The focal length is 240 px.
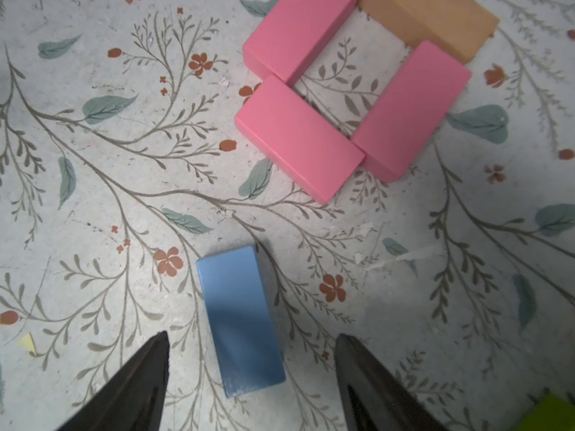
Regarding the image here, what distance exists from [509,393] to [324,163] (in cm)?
14.2

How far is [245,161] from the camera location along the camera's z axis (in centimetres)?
12.9

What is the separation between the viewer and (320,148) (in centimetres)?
11.8

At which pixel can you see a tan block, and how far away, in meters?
[432, 22], 0.128 meters

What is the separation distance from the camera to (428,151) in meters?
0.14

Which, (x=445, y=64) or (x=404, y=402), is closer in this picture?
(x=404, y=402)

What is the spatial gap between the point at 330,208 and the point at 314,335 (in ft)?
0.20

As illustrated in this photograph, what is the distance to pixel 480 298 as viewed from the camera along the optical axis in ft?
0.46

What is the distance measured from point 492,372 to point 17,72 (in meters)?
0.30

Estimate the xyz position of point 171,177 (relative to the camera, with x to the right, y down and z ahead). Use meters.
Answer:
(-0.064, -0.020, 0.125)

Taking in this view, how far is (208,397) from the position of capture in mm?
122

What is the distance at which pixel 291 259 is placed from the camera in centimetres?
13.0

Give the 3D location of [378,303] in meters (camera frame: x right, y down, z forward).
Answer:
(0.046, 0.042, 0.133)

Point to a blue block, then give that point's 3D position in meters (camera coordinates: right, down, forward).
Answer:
(241, 320), at (-0.022, 0.045, 0.110)

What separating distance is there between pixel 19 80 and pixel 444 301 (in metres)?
0.26

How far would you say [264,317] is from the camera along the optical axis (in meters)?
0.11

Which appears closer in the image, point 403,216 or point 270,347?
point 270,347

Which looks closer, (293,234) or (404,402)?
(404,402)

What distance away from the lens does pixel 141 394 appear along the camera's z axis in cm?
6.4
